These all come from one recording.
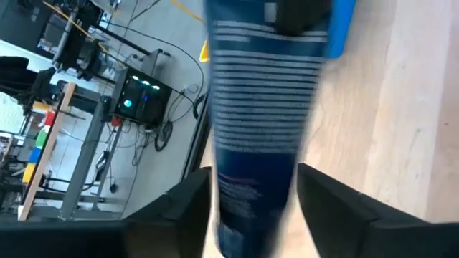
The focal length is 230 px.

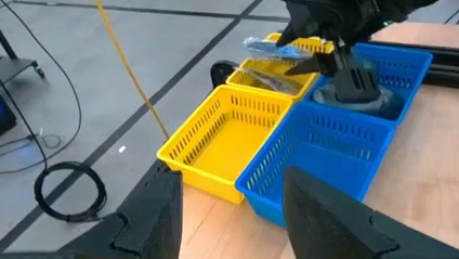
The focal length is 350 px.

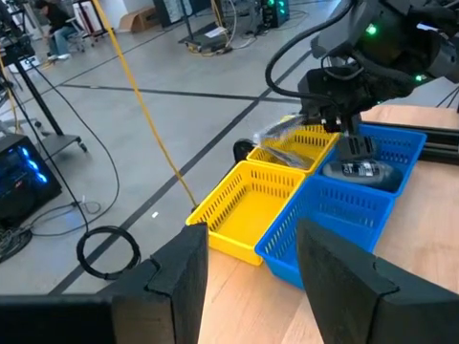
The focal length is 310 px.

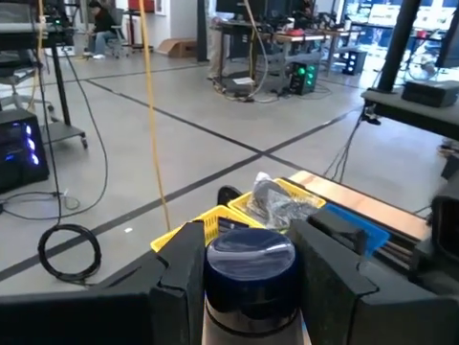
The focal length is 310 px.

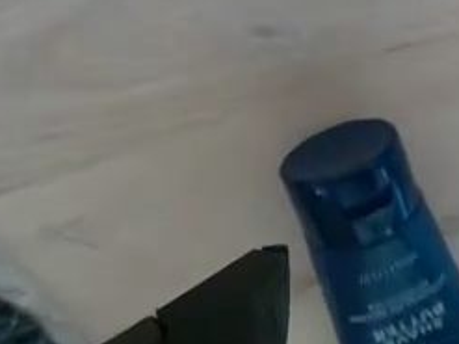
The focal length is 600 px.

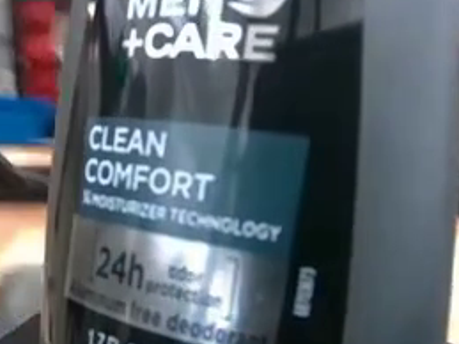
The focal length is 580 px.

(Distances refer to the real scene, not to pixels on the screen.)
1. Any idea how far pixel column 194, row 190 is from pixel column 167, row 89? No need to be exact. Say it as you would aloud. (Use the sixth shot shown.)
One centimetre.
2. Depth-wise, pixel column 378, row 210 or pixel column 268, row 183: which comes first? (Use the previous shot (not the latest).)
Pixel column 378, row 210.
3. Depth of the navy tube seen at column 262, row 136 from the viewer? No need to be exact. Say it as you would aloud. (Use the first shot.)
Eight centimetres.
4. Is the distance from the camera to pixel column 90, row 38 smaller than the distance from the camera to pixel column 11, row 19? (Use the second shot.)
Yep.
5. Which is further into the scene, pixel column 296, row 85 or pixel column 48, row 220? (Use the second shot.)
Pixel column 48, row 220.
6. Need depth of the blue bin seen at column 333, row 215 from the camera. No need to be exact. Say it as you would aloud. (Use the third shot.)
Forty-four centimetres.
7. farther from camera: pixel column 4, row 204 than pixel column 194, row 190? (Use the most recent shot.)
Yep.
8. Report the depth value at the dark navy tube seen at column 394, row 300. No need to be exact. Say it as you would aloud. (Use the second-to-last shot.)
Fourteen centimetres.
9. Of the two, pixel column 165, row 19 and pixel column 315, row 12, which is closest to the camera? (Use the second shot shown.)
Pixel column 315, row 12.
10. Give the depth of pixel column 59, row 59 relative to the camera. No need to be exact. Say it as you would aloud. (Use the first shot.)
Two hundred thirteen centimetres.
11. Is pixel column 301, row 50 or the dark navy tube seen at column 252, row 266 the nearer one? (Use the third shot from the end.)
The dark navy tube seen at column 252, row 266.
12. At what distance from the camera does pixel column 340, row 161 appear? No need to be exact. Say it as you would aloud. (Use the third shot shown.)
Forty-four centimetres.
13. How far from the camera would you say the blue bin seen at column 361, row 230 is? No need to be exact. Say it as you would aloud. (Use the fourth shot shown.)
Twenty centimetres.
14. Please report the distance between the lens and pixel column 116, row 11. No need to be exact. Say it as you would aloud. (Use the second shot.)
Three hundred twenty-four centimetres.
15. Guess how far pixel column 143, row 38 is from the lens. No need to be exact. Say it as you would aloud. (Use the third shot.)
Five hundred fifty-nine centimetres.
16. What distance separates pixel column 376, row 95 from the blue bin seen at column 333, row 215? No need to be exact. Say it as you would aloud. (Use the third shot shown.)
Seventeen centimetres.
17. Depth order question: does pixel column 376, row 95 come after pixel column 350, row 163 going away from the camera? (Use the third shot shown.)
Nope.
